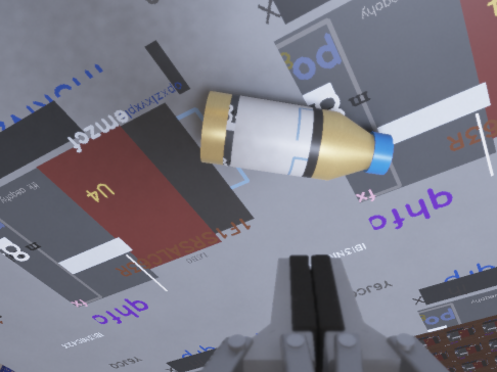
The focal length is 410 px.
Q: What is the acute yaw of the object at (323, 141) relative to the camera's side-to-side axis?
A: About 7 degrees
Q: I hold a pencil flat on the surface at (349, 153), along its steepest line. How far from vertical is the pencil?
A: About 57 degrees
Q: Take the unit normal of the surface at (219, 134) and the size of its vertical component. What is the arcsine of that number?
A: About 67 degrees
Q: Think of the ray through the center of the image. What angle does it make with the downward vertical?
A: About 38 degrees
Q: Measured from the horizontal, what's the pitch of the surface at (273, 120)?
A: About 58 degrees
